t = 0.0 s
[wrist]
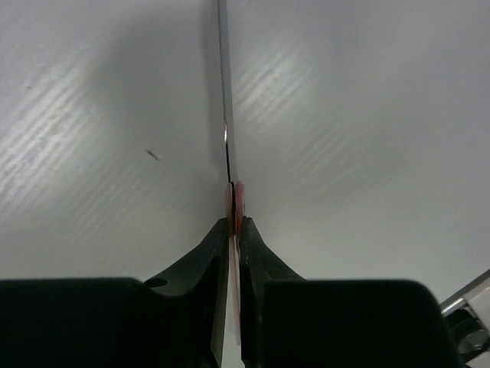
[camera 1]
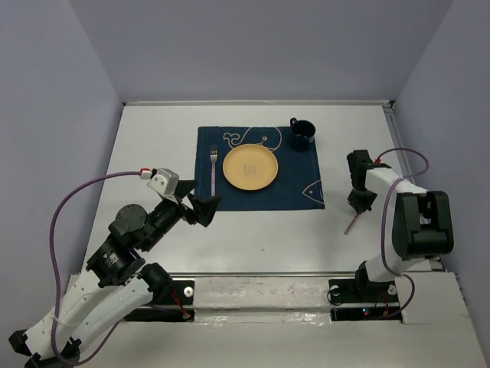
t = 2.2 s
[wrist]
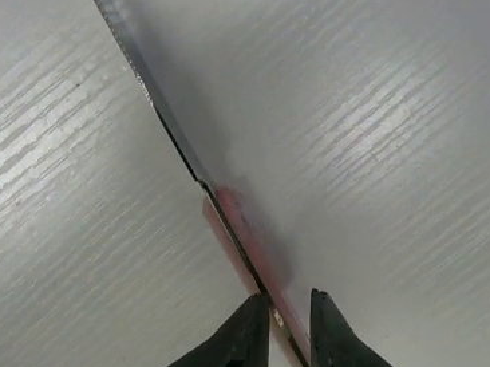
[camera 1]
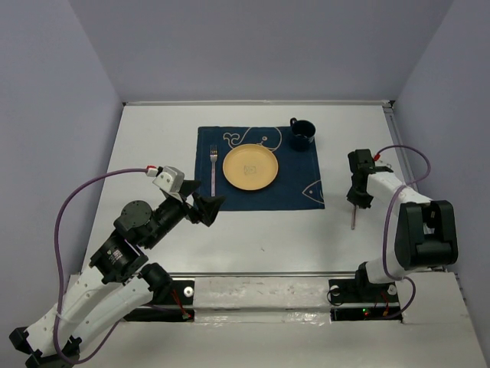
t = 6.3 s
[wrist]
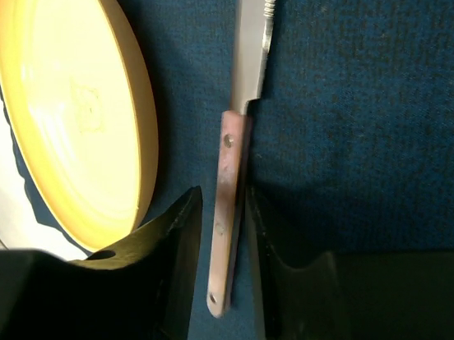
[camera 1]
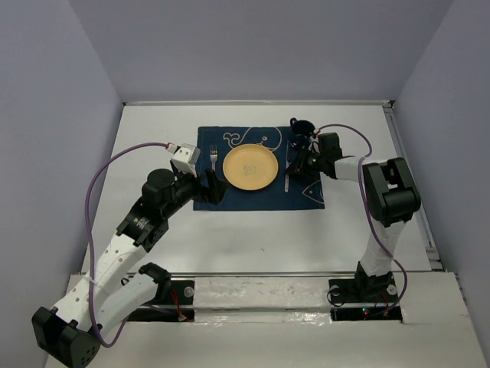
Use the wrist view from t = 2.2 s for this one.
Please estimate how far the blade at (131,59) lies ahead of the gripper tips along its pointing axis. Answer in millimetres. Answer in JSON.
{"value_mm": 43}
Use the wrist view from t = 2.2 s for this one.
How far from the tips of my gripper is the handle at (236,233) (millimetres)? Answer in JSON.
{"value_mm": 29}
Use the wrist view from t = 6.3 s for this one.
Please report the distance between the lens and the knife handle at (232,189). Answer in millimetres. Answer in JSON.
{"value_mm": 141}
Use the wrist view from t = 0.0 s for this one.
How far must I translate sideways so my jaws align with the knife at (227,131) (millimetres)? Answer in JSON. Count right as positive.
{"right_mm": -3}
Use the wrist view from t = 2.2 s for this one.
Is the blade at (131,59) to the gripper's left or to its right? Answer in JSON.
{"value": "left"}
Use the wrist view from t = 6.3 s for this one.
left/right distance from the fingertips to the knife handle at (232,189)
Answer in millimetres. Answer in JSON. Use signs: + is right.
{"right_mm": 4}
